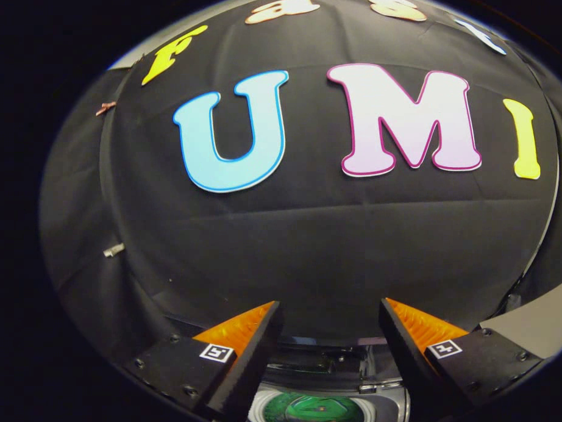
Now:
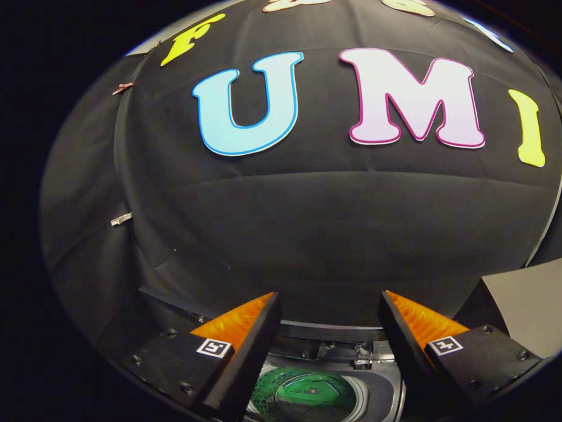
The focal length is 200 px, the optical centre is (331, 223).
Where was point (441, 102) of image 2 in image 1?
[436, 122]
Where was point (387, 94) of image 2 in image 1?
[380, 118]
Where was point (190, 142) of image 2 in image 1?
[176, 174]
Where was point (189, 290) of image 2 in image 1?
[189, 318]
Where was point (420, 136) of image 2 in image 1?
[415, 163]
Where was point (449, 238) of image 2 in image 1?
[446, 262]
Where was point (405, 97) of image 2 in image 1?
[399, 120]
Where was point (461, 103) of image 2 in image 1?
[457, 122]
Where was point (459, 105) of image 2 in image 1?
[456, 125]
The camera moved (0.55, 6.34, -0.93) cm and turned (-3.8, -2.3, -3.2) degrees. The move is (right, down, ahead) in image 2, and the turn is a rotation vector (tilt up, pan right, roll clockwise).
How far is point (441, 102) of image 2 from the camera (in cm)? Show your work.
Match in image 1: (436, 122)
Lens distortion: too large to triangulate
Depth ≈ 33.5 cm
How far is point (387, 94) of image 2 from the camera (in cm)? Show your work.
Match in image 1: (380, 118)
Lens distortion: too large to triangulate
Depth ≈ 34.8 cm
